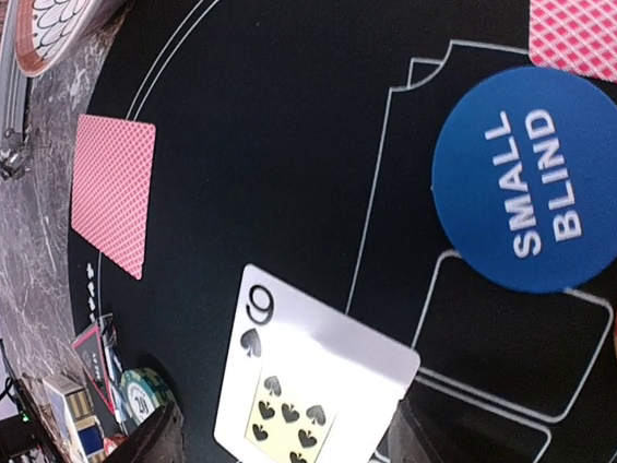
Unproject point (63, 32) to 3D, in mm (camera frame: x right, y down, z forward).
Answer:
(-145, -121, 169)

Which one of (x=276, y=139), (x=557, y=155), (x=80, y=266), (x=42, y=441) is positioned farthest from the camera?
(x=42, y=441)

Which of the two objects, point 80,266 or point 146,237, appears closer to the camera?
point 146,237

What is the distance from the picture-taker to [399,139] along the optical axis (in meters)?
0.09

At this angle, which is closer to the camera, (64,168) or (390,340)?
(390,340)

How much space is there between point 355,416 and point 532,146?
8.9 cm

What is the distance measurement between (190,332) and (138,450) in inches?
3.15

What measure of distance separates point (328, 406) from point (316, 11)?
4.74 inches

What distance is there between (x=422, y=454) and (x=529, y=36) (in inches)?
3.86

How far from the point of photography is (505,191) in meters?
0.07

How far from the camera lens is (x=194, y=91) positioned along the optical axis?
127mm

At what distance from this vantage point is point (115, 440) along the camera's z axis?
0.20 metres

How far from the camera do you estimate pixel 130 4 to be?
0.494 feet

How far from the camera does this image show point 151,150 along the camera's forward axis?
0.475 ft

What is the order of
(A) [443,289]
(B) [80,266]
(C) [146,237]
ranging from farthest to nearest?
1. (B) [80,266]
2. (C) [146,237]
3. (A) [443,289]

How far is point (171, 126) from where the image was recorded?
13.6 centimetres

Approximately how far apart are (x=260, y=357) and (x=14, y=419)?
1.892 feet

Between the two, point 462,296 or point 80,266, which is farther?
point 80,266

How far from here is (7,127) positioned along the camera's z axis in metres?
0.25

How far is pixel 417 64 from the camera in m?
0.08

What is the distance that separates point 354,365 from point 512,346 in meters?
0.04

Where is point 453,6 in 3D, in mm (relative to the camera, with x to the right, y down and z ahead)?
(36, -55, 76)

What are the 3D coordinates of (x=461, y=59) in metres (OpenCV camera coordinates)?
(0.037, -0.041, 0.078)
